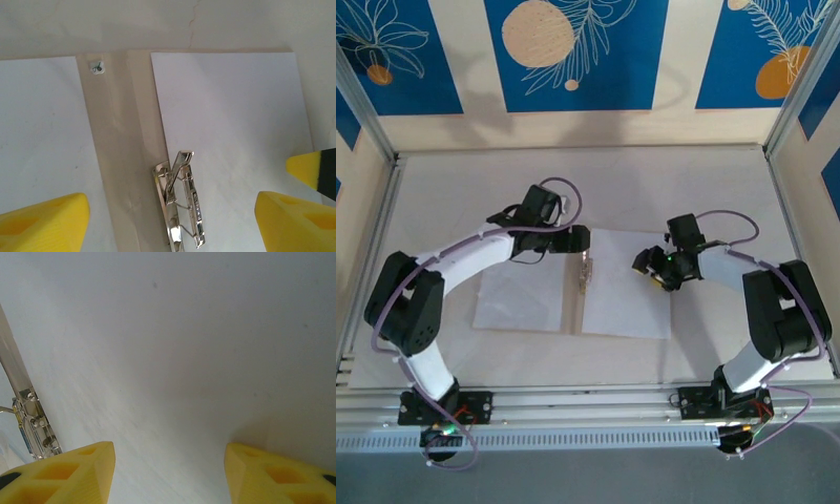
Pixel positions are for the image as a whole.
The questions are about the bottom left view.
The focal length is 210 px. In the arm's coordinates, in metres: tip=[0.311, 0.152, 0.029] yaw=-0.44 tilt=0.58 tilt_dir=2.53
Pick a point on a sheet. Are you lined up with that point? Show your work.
Sheet: at (184, 346)
Going straight down, the gripper lands at: (186, 434)
Error right in the image ≈ -0.003 m
Error up in the image ≈ 0.045 m
Image right, in the arm's axes = (cos(yaw), sin(yaw)) = (cos(-0.44), sin(-0.44)) = (0.905, -0.426)
Image up, in the arm's axes = (-sin(yaw), cos(yaw)) = (0.426, 0.905)
Move = error right · image right + error up · image up = -0.003 · (0.905, -0.426) + 0.045 · (0.426, 0.905) = (0.016, 0.042) m
Goal = tip + move = (0.311, 0.152) + (0.016, 0.042) = (0.327, 0.194) m
Distance to move = √(0.016² + 0.042²) = 0.045 m
Lined up (within 0.02 m)? 0.045 ≥ 0.02, so no
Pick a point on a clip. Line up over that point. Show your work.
Clip: at (34, 425)
Going straight down, the gripper lands at: (186, 434)
Error right in the image ≈ -0.144 m
Error up in the image ≈ -0.040 m (measured parallel to the ground, though from here the point appears above the landing spot)
Image right, in the arm's axes = (cos(yaw), sin(yaw)) = (cos(-0.44), sin(-0.44)) = (0.905, -0.426)
Image up, in the arm's axes = (-sin(yaw), cos(yaw)) = (0.426, 0.905)
Move = error right · image right + error up · image up = -0.144 · (0.905, -0.426) + (-0.040) · (0.426, 0.905) = (-0.147, 0.025) m
Goal = tip + move = (0.311, 0.152) + (-0.147, 0.025) = (0.164, 0.177) m
Distance to move = √((-0.147)² + 0.025²) = 0.149 m
Lined up before the move (within 0.02 m)? 0.149 ≥ 0.02, so no
